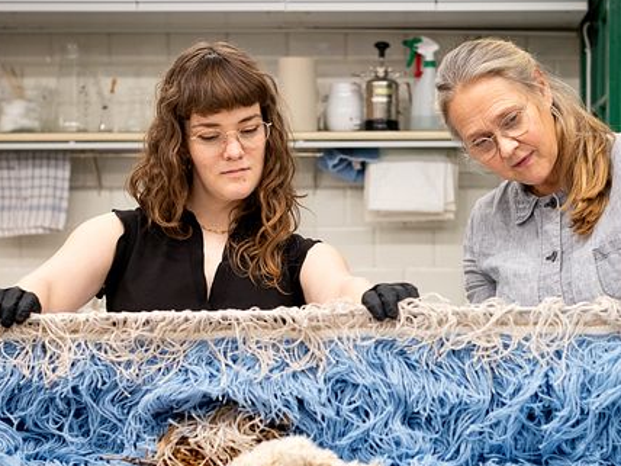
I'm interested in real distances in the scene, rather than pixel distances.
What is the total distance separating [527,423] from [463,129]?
586 millimetres

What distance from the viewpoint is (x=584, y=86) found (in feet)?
9.92

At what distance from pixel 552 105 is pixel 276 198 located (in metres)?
0.50

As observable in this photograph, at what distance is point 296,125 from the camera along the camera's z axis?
2.97 metres

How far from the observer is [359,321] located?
1.14 metres

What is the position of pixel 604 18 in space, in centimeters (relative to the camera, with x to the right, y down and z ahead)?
(87, -64, 265)

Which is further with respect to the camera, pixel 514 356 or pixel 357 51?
pixel 357 51

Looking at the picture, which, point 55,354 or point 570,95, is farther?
point 570,95

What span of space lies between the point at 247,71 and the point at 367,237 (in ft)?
5.59

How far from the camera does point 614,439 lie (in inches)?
42.4

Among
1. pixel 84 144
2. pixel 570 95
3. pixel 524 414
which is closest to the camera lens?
pixel 524 414

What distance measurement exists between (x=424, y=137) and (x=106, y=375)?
1.87 meters

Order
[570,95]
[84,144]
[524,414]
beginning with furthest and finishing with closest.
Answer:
[84,144]
[570,95]
[524,414]

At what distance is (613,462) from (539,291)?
1.59 feet

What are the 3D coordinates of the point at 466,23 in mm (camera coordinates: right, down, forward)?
(525, -703, 3034)

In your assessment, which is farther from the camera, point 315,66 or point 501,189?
point 315,66

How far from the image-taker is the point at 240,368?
1152 millimetres

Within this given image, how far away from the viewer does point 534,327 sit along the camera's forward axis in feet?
3.62

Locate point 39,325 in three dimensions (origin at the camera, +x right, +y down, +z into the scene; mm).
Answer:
(-352, 122, 1213)

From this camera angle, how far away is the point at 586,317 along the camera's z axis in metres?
1.09

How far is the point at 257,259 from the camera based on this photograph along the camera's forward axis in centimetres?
157

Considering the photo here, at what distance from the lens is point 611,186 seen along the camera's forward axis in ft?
4.91

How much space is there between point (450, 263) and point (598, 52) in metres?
0.86
